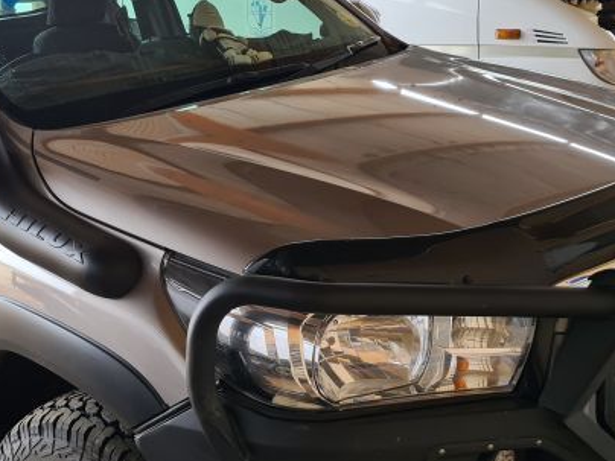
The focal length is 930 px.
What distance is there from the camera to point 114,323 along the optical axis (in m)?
1.66

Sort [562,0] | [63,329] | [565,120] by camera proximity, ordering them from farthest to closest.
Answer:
[562,0], [565,120], [63,329]

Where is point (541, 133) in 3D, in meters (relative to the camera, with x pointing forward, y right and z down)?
(2.04, 0.50, -0.21)

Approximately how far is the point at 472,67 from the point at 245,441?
1.51 m

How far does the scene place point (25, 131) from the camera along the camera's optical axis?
1981 mm

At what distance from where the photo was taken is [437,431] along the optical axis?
4.95 feet

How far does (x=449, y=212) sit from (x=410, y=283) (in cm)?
22

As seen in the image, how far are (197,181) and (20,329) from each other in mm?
470

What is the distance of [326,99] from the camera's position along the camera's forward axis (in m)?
2.24

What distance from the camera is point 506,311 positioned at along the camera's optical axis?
1470 millimetres

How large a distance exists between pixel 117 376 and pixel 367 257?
1.63ft

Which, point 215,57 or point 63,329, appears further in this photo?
point 215,57

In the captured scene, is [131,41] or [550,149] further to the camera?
[131,41]

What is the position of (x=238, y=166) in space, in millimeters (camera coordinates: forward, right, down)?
(1814, -135, -124)

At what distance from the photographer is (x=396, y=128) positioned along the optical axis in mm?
2030

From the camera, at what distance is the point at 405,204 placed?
169 cm

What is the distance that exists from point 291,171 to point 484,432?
607mm

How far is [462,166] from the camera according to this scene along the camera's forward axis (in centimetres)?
184

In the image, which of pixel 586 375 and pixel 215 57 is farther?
pixel 215 57

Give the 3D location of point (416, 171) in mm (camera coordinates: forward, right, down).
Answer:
(1812, 208, -114)

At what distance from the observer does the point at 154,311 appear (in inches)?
63.3

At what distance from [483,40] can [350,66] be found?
9.26 ft

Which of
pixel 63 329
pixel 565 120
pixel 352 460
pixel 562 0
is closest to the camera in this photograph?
pixel 352 460
